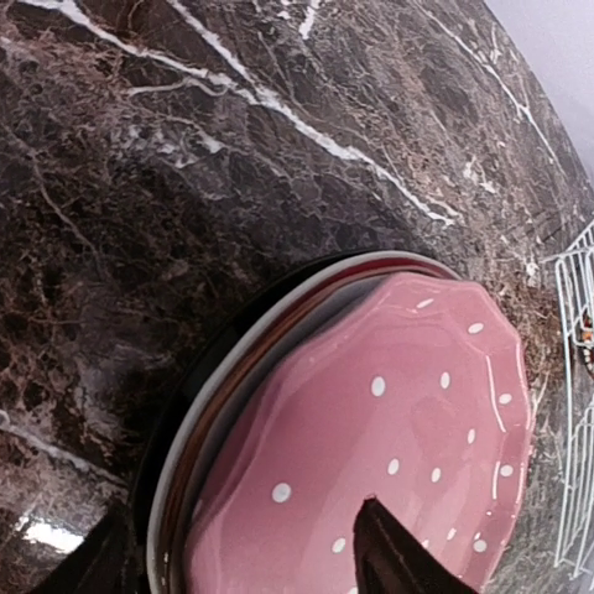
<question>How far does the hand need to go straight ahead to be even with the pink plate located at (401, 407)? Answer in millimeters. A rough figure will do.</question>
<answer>54 mm</answer>
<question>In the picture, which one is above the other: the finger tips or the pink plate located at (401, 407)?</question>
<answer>The pink plate located at (401, 407)</answer>
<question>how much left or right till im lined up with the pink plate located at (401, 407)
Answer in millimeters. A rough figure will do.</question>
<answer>Right: 58 mm</answer>
